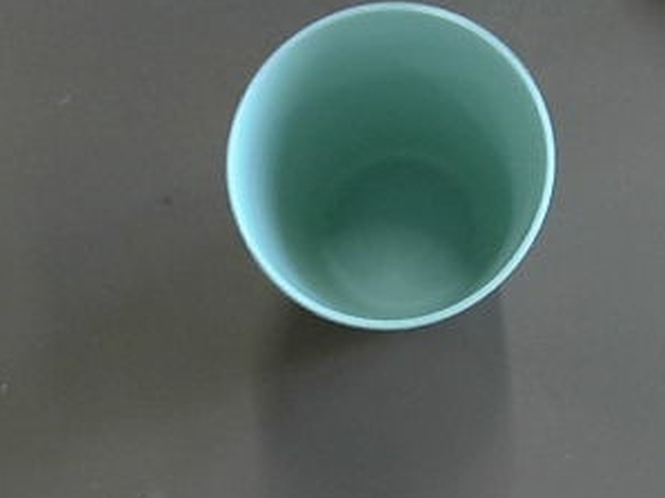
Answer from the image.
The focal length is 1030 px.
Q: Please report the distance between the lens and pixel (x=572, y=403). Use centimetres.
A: 30.5
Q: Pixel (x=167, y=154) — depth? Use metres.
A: 0.333
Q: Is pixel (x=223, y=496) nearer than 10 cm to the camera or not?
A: no
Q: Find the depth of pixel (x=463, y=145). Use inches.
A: 11.7
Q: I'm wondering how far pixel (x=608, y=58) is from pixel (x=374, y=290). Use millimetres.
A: 104
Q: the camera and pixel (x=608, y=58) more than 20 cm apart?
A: yes
